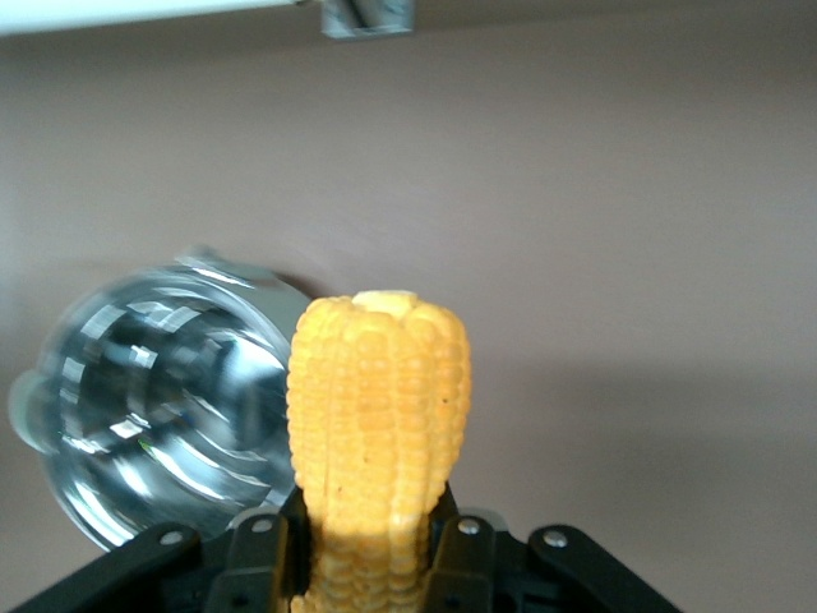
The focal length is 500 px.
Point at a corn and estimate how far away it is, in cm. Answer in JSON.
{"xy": [378, 396], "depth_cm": 11.2}
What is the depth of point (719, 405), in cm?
43.5
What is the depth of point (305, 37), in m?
0.50
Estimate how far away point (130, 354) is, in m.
0.43
